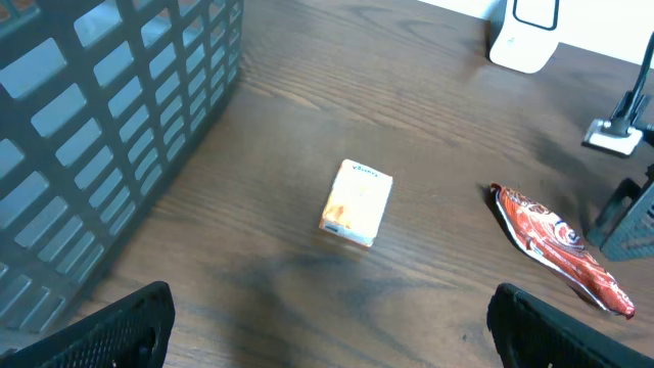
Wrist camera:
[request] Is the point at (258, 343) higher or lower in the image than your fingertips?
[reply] lower
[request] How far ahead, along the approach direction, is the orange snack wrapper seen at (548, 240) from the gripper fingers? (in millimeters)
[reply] 205 mm
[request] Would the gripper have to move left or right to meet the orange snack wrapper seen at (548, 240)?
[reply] right
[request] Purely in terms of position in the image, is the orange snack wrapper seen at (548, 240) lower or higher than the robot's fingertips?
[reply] higher
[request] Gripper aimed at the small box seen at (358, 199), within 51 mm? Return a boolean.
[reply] false
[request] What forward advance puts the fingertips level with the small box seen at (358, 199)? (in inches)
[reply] 8.0 in
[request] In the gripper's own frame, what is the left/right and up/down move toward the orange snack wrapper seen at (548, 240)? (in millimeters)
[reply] 222 mm right / 126 mm down
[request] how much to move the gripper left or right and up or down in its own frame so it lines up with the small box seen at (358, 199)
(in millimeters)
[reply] 27 mm right / 77 mm down
